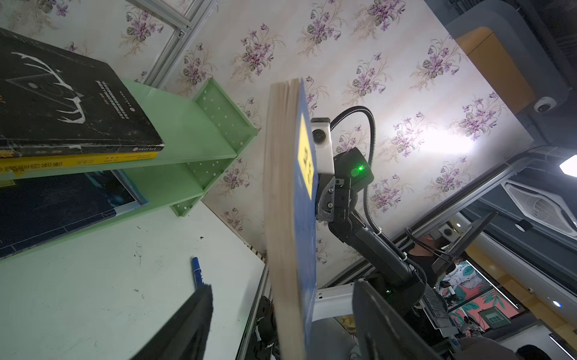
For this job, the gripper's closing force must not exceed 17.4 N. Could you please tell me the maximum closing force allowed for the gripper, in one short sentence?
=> The maximum closing force allowed is 17.4 N.
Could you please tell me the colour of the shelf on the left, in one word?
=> Green
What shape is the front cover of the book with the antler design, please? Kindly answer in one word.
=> Rectangular
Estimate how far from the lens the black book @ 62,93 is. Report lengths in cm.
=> 22.2 centimeters
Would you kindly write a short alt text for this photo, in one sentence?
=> A gripper holds a book upright beside a shelf, with a robot arm and floral wallpaper behind it.
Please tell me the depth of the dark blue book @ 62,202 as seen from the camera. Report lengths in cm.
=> 30.4 centimeters
